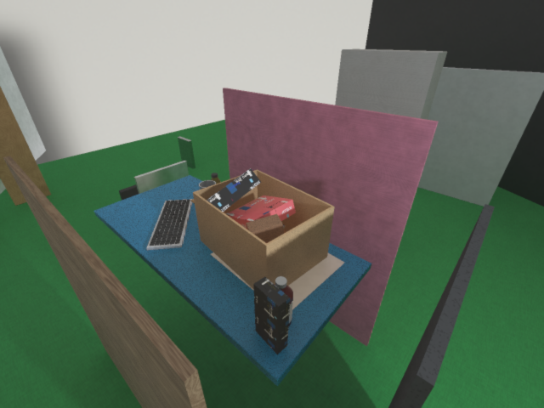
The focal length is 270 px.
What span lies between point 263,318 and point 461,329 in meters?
1.69

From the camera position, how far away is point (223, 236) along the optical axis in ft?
2.99

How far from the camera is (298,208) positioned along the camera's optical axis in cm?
103.0

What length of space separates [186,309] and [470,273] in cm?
175.6

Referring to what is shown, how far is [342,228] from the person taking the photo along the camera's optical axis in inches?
55.44

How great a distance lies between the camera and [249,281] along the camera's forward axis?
0.89 m

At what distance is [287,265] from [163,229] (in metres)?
0.58

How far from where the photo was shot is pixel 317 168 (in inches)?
53.90

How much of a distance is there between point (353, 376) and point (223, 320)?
1.10 m

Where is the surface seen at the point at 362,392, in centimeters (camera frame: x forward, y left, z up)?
(142.3, -47.2, -98.1)

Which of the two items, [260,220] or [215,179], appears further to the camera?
[215,179]

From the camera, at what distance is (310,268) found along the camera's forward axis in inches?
37.69

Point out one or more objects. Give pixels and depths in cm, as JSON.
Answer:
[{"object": "box", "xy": [263, 209], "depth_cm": 94.5}]

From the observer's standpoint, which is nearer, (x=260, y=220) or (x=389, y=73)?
(x=260, y=220)

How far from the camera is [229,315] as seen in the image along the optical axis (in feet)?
2.62

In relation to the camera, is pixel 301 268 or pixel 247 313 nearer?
pixel 247 313

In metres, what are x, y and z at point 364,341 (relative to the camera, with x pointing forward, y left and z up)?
(1.634, -0.552, -0.821)

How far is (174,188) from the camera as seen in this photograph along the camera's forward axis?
147.6 cm
